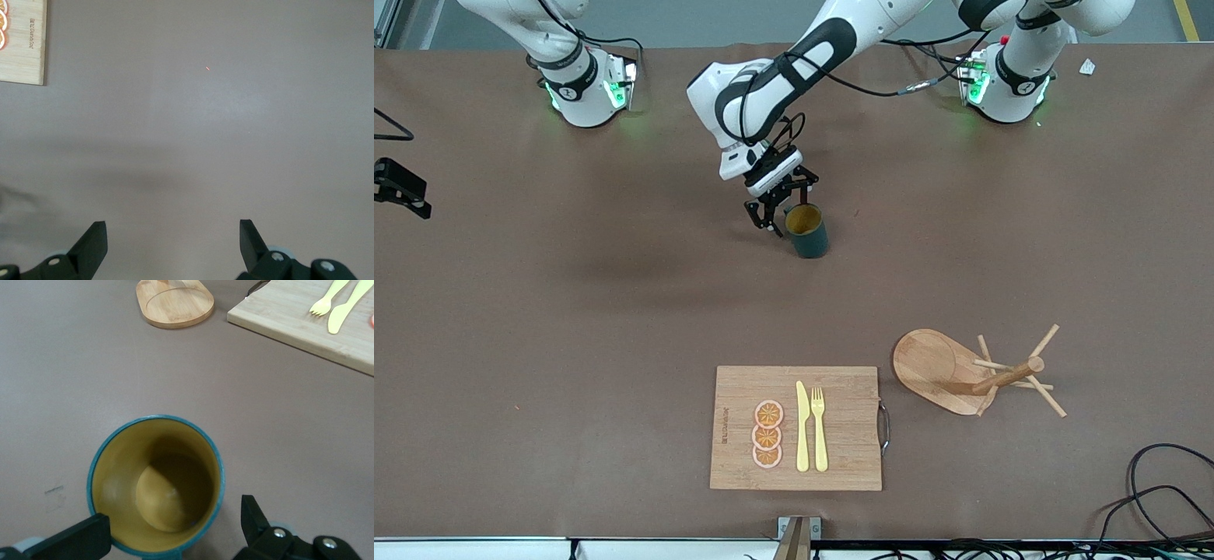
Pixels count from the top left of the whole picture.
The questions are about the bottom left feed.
1. Is the gap between the fingertips and the cup at (154, 481) smaller than 2.3 centimeters? (Y/N)
N
